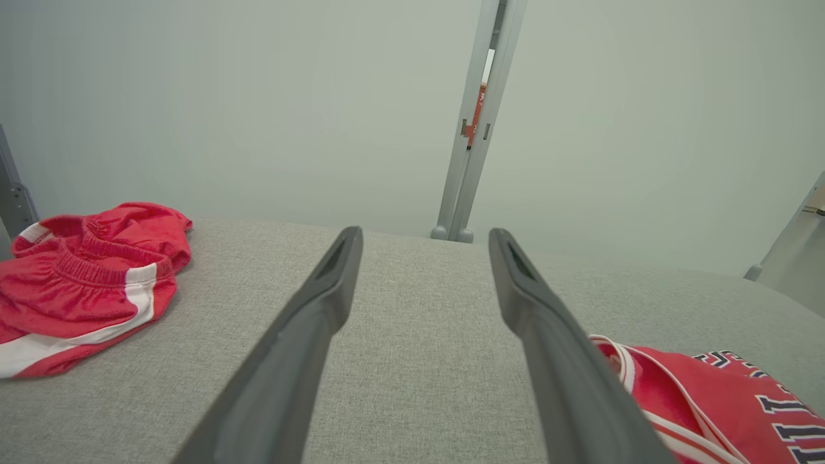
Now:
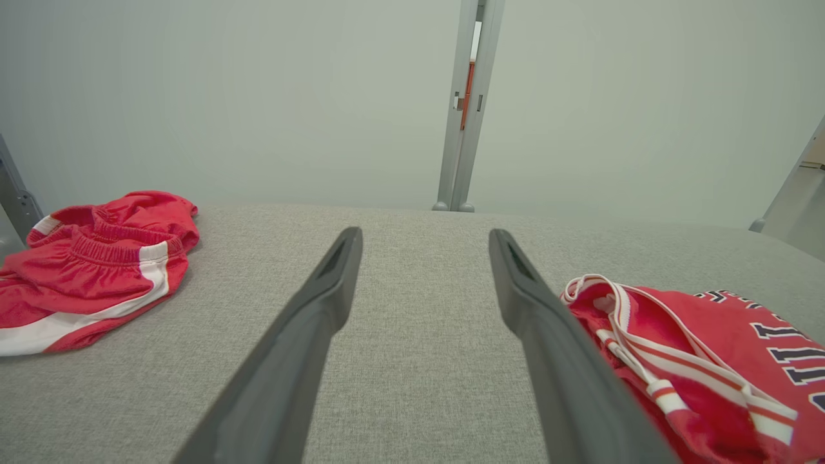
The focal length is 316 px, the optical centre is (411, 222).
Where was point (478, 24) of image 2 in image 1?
[491, 51]
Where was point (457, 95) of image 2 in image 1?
[465, 122]
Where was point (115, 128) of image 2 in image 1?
[117, 128]
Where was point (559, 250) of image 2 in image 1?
[560, 294]
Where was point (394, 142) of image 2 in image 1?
[398, 163]
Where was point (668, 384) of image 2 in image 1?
out of view
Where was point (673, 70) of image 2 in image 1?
[681, 113]
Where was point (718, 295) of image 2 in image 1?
[721, 357]
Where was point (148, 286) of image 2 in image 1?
[132, 312]
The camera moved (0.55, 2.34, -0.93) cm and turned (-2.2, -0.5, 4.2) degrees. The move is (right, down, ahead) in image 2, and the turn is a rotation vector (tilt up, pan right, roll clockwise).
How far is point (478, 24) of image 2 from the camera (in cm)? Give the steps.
Same point in image 1: (491, 51)
Lens distortion: small
Corrected for the turn = (491, 51) rotated by (2.2, 0.5, -4.2) degrees = (482, 29)
Parallax in y = 29 - 24 = 5 px, too small to triangulate
Depth ≈ 61.9 cm
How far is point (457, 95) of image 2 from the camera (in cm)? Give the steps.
Same point in image 1: (465, 122)
Lens distortion: small
Corrected for the turn = (465, 122) rotated by (2.2, 0.5, -4.2) degrees = (461, 104)
Parallax in y = 104 - 95 = 9 px, too small to triangulate
Depth ≈ 67.4 cm
